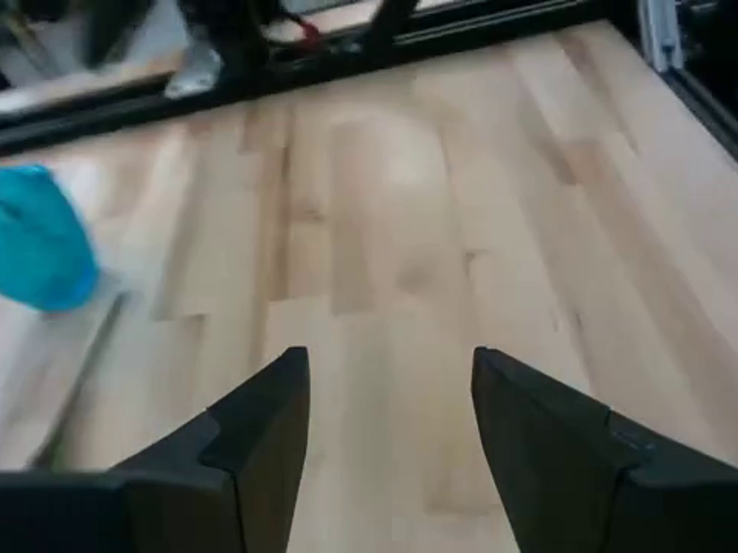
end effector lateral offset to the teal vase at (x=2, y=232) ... left: 23.8 cm
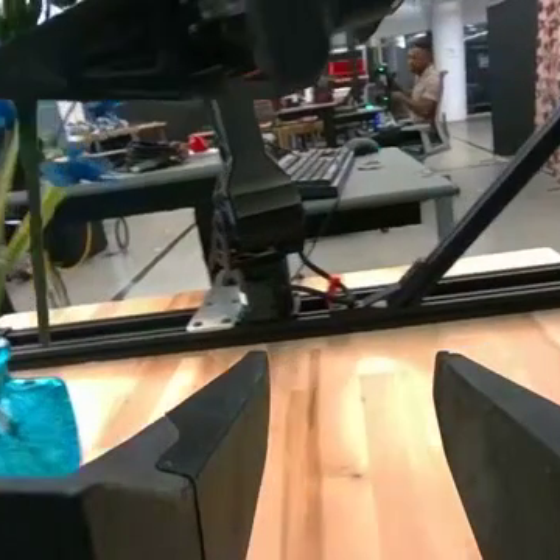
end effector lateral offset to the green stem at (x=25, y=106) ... left: 11.7 cm
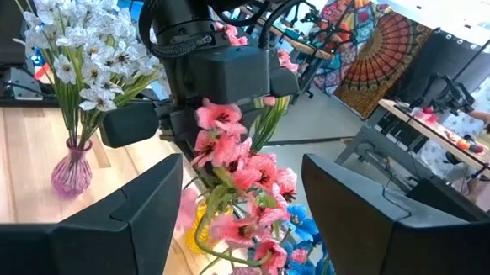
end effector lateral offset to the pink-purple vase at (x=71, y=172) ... left: 25.6 cm
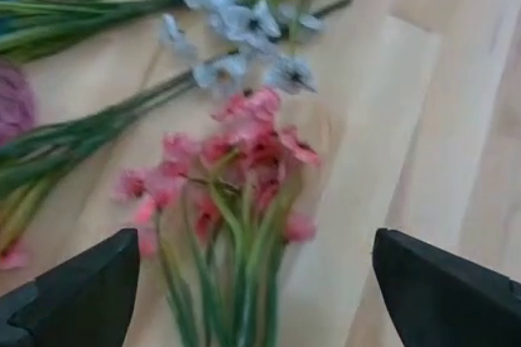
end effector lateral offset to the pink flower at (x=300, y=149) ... right: 3.5 cm
